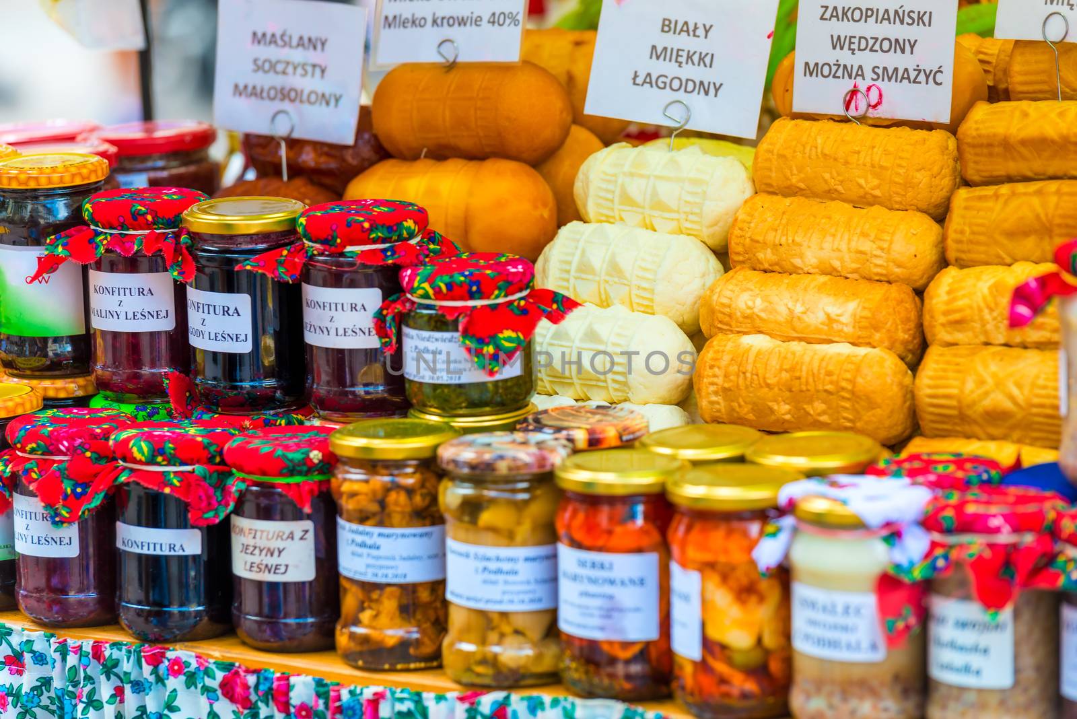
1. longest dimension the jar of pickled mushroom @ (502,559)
5.4 in
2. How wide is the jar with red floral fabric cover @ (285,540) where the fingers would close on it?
2.3 in
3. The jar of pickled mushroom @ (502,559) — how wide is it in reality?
2.4 in
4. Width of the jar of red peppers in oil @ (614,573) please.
2.3 in
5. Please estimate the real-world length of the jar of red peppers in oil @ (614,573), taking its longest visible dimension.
5.2 in
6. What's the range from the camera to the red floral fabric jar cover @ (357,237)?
47.4 in
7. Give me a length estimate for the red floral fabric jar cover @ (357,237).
5.2 in
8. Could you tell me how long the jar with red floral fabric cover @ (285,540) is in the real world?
5.0 in
